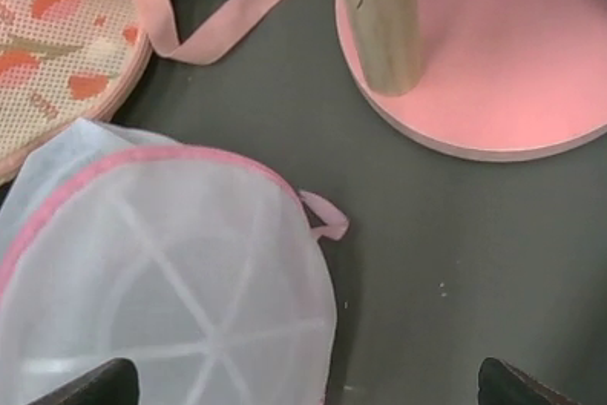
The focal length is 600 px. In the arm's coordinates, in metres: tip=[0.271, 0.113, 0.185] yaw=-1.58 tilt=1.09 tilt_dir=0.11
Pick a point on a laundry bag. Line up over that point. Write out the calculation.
Laundry bag: at (157, 252)
Where the gripper would land: (385, 394)
Gap right in the image ≈ -0.067 m
Gap up in the image ≈ 0.047 m
Image right, in the arm's axes = (cos(yaw), sin(yaw)) = (cos(-1.58), sin(-1.58)) = (-0.009, -1.000)
Image up, in the arm's axes = (-sin(yaw), cos(yaw)) = (1.000, -0.009)
Move = gap right · image right + gap up · image up = -0.067 · (-0.009, -1.000) + 0.047 · (1.000, -0.009) = (0.048, 0.067) m
New position = tip + move = (0.271, 0.113) + (0.048, 0.067) = (0.319, 0.180) m
Distance to move = √(0.048² + 0.067²) = 0.082 m
Lined up already (within 0.02 m)? 0.082 ≥ 0.02, so no
